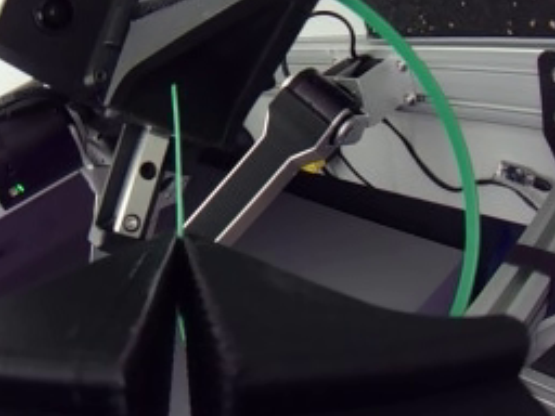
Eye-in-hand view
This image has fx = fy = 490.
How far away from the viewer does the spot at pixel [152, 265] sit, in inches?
3.3 in.
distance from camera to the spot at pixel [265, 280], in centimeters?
7.8 cm.
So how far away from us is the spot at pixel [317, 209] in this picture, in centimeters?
223.3 cm.
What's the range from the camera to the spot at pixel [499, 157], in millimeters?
516 mm.
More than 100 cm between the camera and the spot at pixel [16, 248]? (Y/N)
Y.
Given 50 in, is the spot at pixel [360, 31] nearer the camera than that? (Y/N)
Y.
